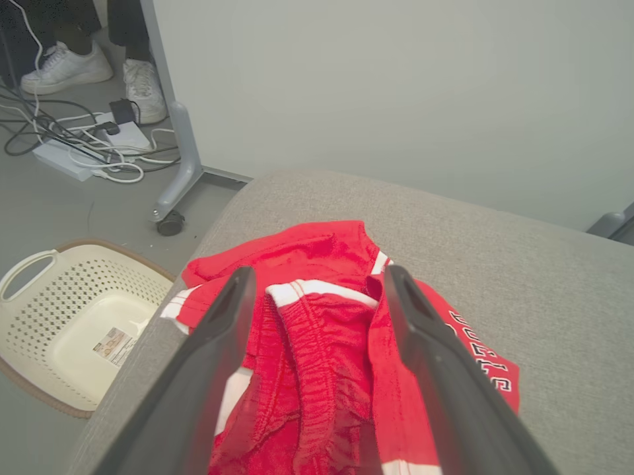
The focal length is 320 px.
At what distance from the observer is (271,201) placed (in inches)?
15.10

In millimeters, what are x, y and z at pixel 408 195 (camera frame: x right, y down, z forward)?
(115, -53, 408)

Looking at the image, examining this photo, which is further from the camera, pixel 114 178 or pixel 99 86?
pixel 99 86

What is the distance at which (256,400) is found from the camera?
0.17 m

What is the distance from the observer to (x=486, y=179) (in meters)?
0.64

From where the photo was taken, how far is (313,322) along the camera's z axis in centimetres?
17.2

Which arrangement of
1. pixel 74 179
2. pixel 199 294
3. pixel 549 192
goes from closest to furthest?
1. pixel 199 294
2. pixel 549 192
3. pixel 74 179

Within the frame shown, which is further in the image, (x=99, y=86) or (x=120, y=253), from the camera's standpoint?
(x=99, y=86)

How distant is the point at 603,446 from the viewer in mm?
214

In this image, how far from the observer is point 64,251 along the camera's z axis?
1.855ft

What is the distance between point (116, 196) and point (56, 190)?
6.42 inches

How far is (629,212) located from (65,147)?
4.612 feet

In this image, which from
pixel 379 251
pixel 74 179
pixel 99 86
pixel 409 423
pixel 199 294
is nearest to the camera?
pixel 409 423

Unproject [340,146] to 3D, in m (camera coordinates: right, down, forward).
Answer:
(0.049, -0.190, 0.682)

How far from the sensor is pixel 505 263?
32.8 cm

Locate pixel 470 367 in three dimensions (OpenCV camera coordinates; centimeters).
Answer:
(3.2, 2.7, 6.4)

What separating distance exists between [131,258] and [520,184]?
74.3 centimetres

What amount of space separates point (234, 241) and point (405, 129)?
1.419 ft

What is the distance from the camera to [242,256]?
0.26 m

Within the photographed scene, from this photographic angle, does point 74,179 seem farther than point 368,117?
Yes

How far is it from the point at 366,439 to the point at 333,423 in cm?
1.8

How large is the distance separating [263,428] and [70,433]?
0.55 meters

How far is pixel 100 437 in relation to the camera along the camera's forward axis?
0.22 metres
